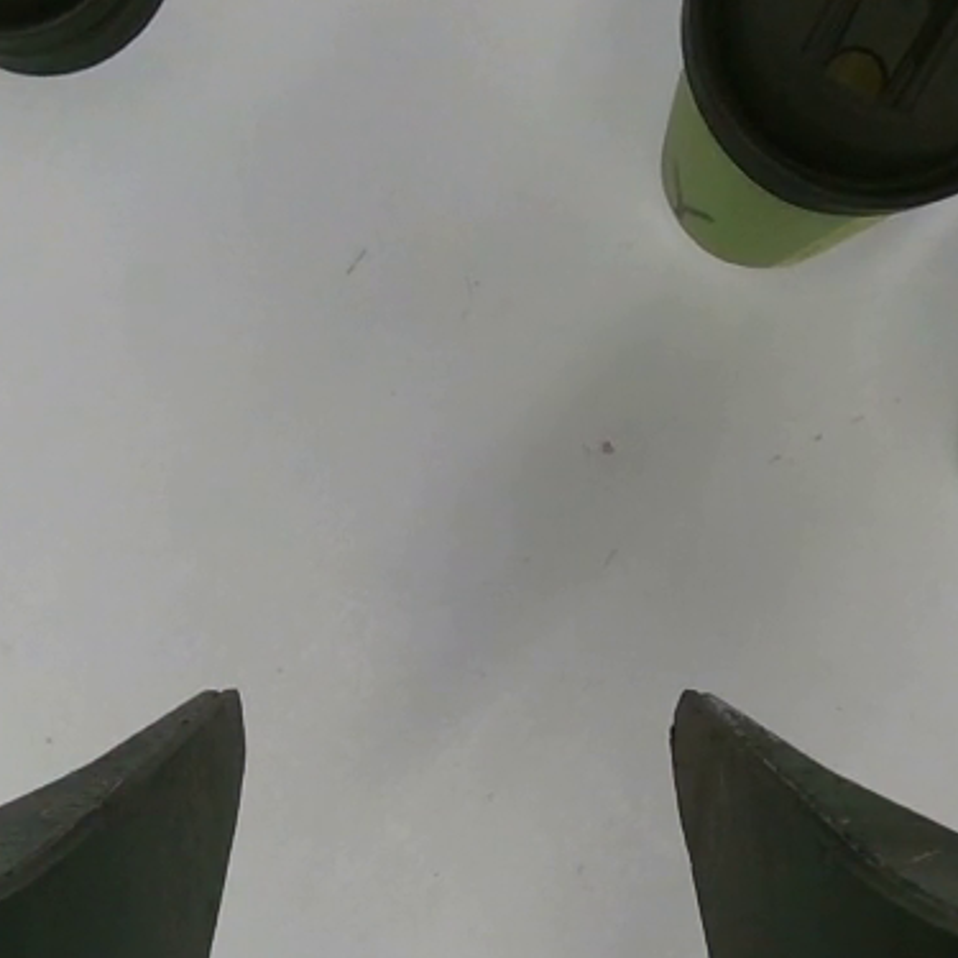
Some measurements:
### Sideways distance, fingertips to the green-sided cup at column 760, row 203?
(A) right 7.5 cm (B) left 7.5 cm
(A) right 7.5 cm

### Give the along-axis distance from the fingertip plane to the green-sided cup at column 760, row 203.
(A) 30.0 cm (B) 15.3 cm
(B) 15.3 cm

